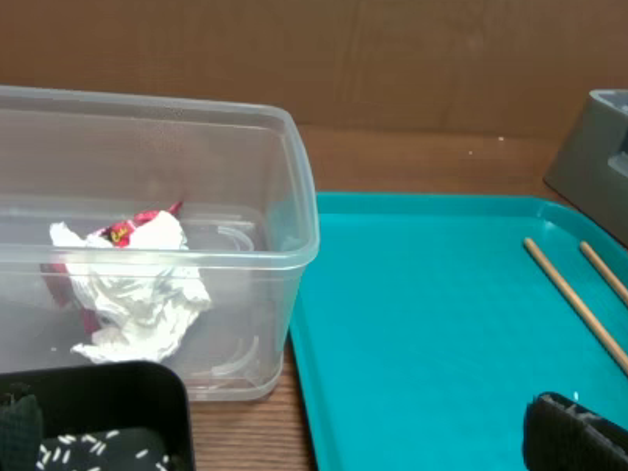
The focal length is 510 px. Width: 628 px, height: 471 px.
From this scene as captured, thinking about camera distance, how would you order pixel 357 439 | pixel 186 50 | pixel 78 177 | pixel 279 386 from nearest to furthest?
pixel 357 439 < pixel 279 386 < pixel 78 177 < pixel 186 50

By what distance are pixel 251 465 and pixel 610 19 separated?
24.78 inches

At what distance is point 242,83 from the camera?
0.583m

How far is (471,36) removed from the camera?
59.0 centimetres

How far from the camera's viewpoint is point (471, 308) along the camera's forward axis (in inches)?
14.84

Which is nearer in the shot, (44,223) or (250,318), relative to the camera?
(250,318)

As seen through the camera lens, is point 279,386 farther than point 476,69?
No

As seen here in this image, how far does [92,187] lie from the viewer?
383 mm

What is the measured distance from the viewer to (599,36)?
2.010 ft

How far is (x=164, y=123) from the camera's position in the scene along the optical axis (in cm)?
35.8

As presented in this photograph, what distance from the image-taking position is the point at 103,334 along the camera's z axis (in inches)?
9.51

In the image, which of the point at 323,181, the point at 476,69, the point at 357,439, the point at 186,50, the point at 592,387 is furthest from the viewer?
the point at 476,69

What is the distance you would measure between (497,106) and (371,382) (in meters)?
0.466

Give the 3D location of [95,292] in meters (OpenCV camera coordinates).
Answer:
(-0.100, 0.026, 0.226)

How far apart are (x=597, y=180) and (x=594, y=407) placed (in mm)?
293

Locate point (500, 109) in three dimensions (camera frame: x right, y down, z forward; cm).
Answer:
(23.4, -15.8, 64.9)

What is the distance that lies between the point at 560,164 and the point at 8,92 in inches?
21.34

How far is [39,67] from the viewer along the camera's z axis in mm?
541

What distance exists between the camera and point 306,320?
341mm

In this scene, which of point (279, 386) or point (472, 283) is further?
point (472, 283)

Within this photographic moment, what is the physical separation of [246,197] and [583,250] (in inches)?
11.76

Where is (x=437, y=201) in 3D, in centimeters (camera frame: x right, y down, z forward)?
(11.3, -3.1, 47.4)

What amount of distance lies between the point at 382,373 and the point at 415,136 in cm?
39.2
